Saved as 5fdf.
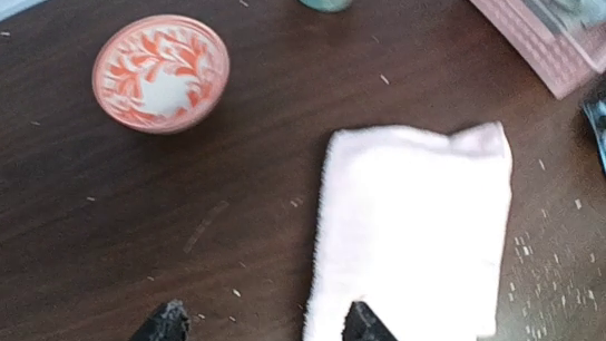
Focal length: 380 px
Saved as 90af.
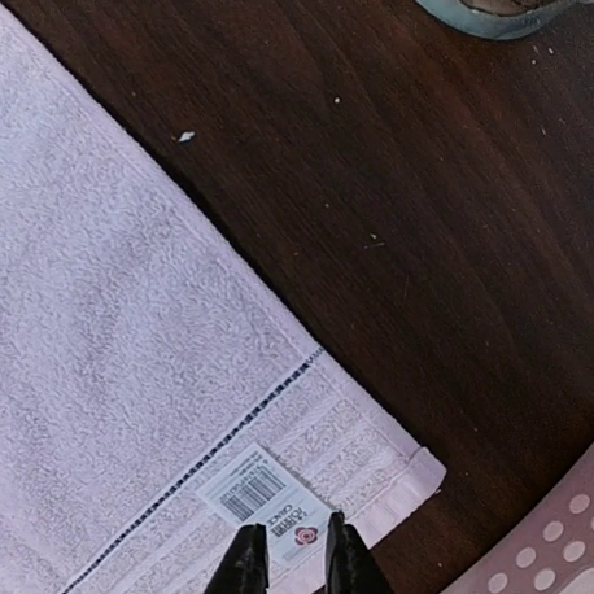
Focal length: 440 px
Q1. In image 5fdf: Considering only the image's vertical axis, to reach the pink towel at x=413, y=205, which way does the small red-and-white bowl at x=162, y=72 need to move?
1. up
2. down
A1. 2

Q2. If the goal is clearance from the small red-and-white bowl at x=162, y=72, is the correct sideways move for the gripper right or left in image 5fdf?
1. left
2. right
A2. 2

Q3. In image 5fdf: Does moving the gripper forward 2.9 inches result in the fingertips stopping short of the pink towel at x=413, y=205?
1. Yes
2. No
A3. 1

